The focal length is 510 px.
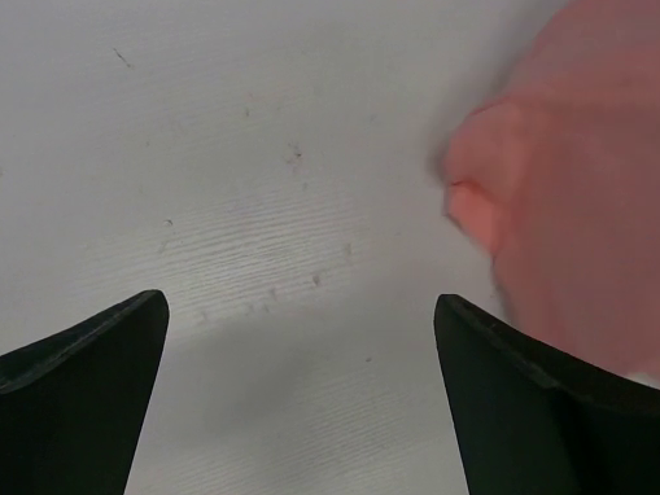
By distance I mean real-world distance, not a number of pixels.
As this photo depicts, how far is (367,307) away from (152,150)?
6.91 inches

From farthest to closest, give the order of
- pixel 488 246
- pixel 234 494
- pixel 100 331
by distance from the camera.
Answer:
pixel 488 246 → pixel 234 494 → pixel 100 331

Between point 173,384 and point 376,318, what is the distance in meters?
0.137

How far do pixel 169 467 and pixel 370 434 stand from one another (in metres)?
0.128

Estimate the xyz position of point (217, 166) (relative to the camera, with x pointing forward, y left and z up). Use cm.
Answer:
(33.4, 7.5, 5.4)

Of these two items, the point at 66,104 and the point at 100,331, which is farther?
the point at 66,104

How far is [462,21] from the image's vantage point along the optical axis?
0.368m

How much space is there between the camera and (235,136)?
0.337 metres

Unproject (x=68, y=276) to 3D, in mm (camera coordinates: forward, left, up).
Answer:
(315, 166, -18)

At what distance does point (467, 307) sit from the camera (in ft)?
0.417

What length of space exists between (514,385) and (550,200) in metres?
0.276

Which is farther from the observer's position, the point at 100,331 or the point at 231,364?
the point at 231,364

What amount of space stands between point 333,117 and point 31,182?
0.660 ft

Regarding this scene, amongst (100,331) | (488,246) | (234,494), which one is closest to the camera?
(100,331)

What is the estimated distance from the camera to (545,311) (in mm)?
343

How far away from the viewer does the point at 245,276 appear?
330 millimetres

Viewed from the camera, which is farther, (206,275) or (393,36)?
(393,36)

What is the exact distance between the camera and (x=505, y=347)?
100 mm

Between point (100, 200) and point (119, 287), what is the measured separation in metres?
0.057

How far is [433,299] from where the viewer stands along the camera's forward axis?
345mm

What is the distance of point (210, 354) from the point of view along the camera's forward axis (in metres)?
0.322

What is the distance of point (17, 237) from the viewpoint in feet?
1.026

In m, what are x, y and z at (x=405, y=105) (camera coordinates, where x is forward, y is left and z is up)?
(0.356, -0.053, 0.099)
